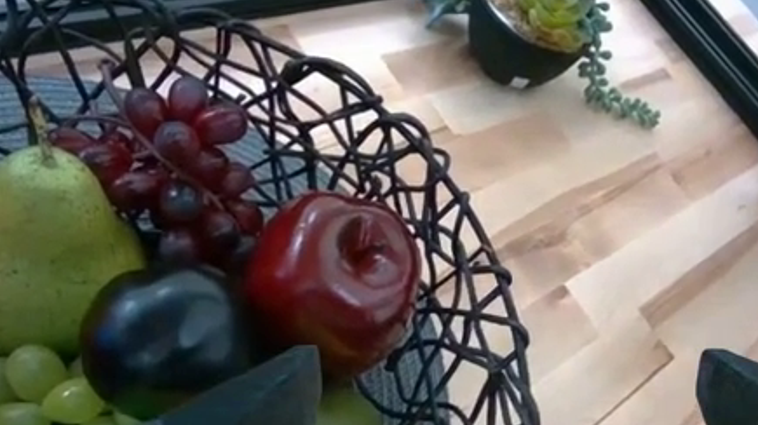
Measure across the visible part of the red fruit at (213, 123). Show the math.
Actual span ≈ 2.1 cm
Edges: (194, 123), (246, 123)
Span in pixels = 246 - 194 = 52 px
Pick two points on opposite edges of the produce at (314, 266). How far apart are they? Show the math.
Actual span ≈ 6.7 cm
Edges: (261, 232), (407, 325)
Span in pixels = √((407 - 261)² + (325 - 232)²) = 173 px
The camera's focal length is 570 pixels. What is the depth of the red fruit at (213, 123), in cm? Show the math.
Depth = focal length × actual span / span in pixels = 570 × 2.1 / 52 = 23.0 cm
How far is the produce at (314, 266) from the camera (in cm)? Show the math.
Depth = focal length × actual span / span in pixels = 570 × 6.7 / 173 = 22.1 cm
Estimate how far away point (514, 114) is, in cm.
45.7
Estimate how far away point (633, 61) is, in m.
0.56
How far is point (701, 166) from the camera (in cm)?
52.2
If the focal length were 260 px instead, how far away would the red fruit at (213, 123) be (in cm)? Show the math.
Depth = focal length × actual span / span in pixels = 260 × 2.1 / 52 = 10.5 cm
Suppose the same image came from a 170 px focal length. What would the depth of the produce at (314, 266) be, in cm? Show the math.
Depth = focal length × actual span / span in pixels = 170 × 6.7 / 173 = 6.6 cm
